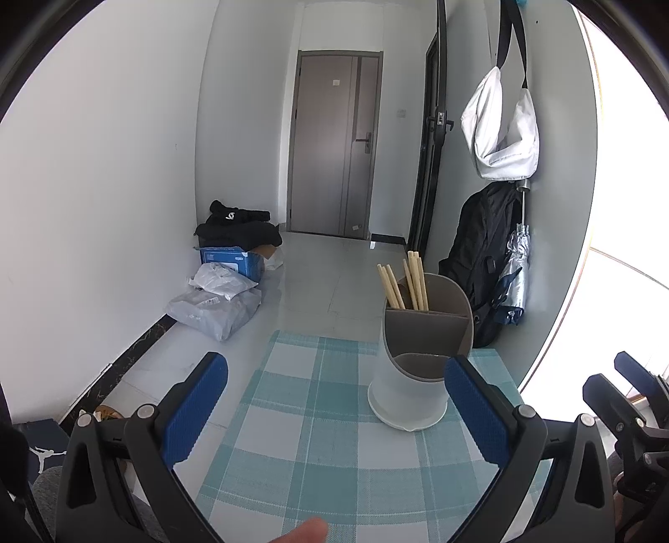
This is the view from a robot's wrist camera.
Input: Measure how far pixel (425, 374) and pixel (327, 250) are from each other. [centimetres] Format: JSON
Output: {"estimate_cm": 197.1}
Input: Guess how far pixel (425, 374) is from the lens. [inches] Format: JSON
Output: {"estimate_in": 10.4}
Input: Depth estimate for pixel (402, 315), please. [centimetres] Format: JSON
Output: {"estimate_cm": 29.3}
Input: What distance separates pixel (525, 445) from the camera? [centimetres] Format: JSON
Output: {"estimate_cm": 4.7}
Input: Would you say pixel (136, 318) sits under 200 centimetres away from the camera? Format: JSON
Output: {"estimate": true}
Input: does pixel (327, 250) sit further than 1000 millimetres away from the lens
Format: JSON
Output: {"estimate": true}
